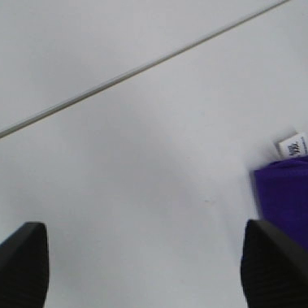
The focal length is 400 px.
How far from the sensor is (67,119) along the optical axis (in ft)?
1.133

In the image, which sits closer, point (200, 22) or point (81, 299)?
point (81, 299)

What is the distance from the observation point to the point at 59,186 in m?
0.330

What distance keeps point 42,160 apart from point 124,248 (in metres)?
0.099

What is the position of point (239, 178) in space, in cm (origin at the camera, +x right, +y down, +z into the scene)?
(7.3, 2.1, 34.7)

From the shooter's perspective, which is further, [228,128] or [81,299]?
[228,128]

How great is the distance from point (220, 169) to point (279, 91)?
0.315ft

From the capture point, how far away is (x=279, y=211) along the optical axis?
0.335 m

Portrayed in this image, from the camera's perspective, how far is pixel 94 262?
31.6cm

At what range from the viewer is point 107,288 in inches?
12.28

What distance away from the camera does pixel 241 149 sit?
1.162 feet

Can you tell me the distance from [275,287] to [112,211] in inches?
9.40

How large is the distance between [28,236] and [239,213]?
0.258m

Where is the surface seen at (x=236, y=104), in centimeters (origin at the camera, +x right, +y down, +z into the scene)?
(7.4, -4.5, 36.5)

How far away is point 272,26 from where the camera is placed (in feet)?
1.284

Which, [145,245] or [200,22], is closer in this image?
[145,245]

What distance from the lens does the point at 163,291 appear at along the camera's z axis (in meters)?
0.316

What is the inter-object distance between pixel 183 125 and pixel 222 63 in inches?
2.88

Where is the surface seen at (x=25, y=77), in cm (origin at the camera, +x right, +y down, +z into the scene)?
(-11.4, -6.8, 35.2)

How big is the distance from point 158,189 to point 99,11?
0.179 m

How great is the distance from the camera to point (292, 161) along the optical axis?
34.9 cm
